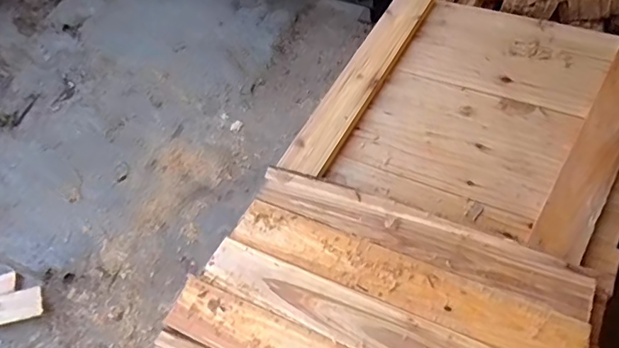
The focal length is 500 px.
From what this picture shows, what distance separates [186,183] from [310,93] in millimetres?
498

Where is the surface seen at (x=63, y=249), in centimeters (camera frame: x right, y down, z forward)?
(-66.7, 20.7, 140.6)

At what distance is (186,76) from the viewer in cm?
176.7

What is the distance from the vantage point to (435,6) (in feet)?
3.38

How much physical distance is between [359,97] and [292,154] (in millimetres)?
166

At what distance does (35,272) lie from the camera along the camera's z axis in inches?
53.61

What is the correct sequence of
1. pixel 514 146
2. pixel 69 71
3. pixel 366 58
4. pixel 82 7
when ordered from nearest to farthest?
pixel 514 146 → pixel 366 58 → pixel 69 71 → pixel 82 7

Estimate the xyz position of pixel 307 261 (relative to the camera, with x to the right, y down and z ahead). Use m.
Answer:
(-0.002, 0.121, 0.696)

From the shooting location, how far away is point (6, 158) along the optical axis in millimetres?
1643

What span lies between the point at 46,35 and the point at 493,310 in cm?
197.7

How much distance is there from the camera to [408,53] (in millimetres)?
967

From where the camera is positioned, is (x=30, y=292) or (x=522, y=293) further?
(x=30, y=292)

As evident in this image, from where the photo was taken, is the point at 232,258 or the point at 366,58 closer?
the point at 232,258

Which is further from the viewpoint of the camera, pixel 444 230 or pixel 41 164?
pixel 41 164

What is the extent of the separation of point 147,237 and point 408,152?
865 mm

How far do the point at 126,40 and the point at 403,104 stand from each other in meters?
1.37

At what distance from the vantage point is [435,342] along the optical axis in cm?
60.4

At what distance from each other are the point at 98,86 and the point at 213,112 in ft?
1.49

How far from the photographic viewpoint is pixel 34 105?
1.77 meters

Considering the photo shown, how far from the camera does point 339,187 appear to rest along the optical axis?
2.493ft

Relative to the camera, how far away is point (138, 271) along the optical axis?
135.0 centimetres

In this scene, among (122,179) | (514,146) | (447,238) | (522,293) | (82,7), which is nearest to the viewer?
(522,293)

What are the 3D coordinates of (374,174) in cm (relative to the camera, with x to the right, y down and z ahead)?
(10.6, 0.0, 81.3)
